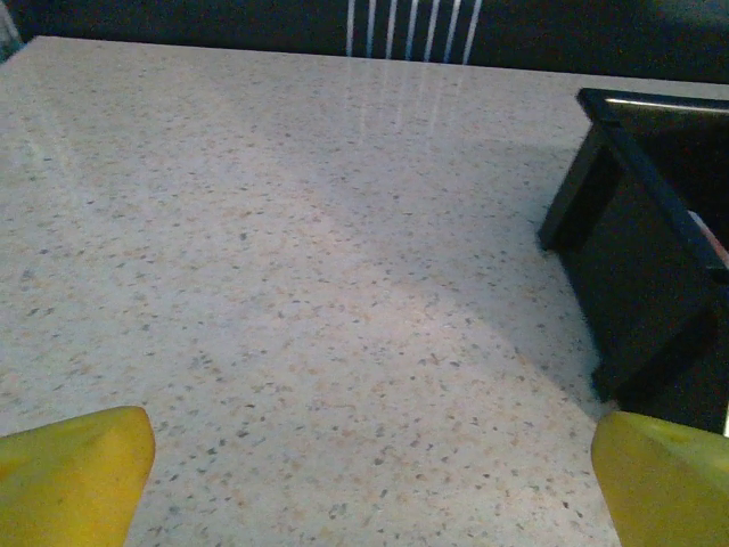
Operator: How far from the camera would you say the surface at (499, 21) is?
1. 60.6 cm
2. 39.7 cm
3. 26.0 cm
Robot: 2. 39.7 cm
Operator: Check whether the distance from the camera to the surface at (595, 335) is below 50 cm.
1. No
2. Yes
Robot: 2. Yes
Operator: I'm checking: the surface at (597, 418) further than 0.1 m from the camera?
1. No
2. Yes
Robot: 2. Yes
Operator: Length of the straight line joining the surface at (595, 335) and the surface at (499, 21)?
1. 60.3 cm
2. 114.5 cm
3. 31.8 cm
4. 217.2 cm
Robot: 3. 31.8 cm
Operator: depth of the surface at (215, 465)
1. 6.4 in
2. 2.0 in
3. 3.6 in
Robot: 1. 6.4 in
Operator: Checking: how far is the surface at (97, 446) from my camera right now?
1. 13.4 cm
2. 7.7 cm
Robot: 2. 7.7 cm
